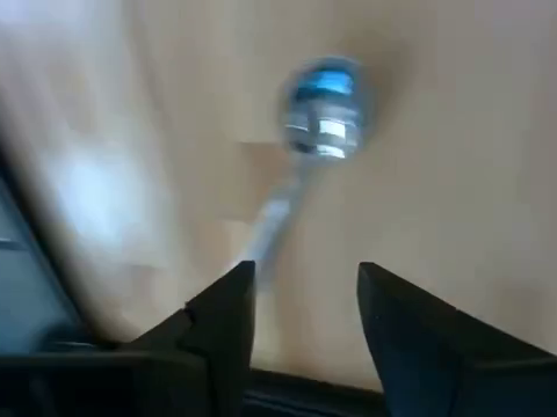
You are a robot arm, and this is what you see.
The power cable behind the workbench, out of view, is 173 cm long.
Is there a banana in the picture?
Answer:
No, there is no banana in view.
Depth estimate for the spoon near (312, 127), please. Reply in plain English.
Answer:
Somewhere near 171 mm.
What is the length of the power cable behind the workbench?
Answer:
173 cm
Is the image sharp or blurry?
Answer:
Blurry
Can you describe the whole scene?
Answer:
A shiny metal spoon lies on a light wooden surface, with bright reflections on its bowl. Two dark gripper fingers reach in from the bottom of the view, and a dark object is partly visible at the left edge.
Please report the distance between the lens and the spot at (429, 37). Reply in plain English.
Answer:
Estimated at 153 mm.
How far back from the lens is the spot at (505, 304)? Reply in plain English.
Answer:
Its depth is about 202 mm.
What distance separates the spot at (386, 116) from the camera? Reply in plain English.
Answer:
About 172 mm from the camera.
